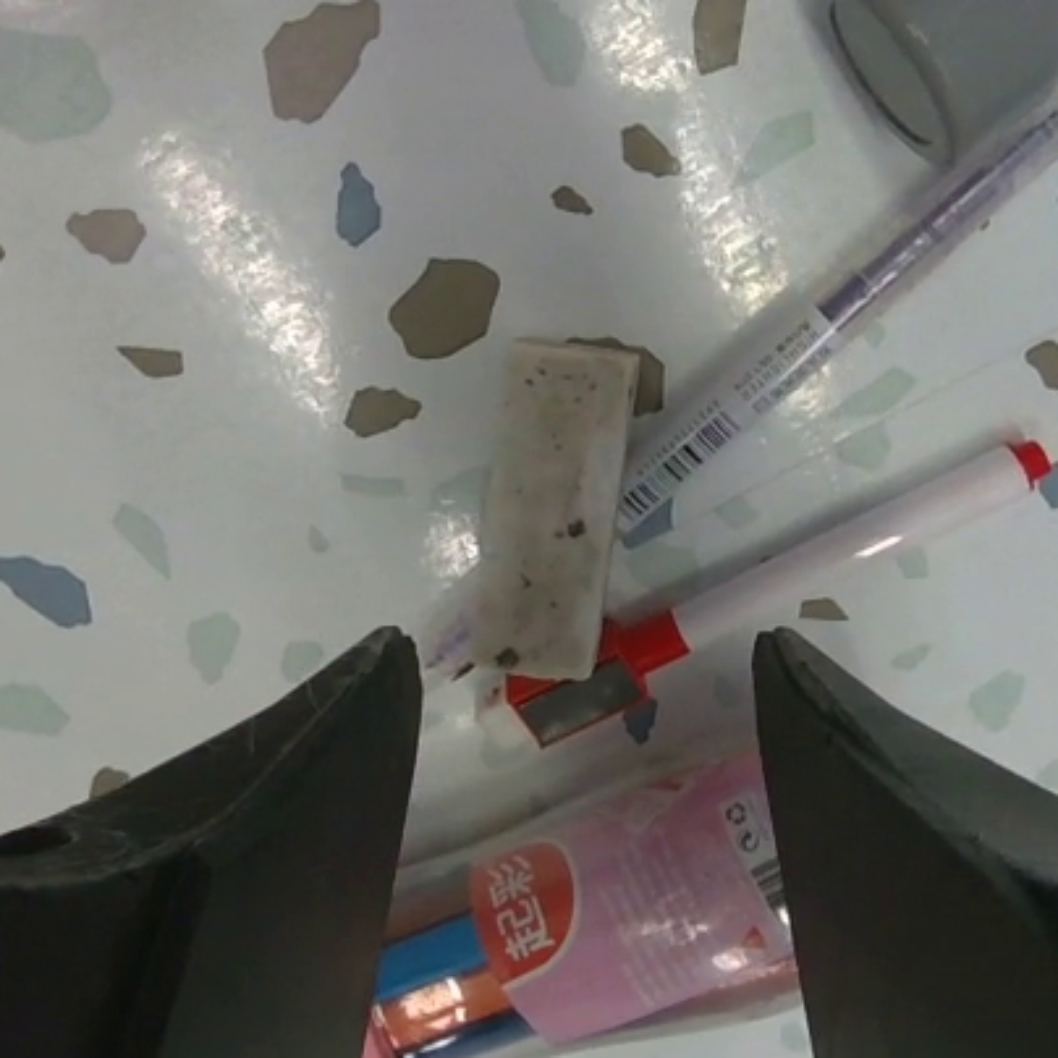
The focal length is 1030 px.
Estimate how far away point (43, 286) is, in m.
0.157
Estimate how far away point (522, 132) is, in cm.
15.3
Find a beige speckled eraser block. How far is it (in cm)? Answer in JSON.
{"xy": [551, 514], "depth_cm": 16.5}
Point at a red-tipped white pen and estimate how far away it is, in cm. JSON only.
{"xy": [1004, 475], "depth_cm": 17.9}
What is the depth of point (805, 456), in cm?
18.3
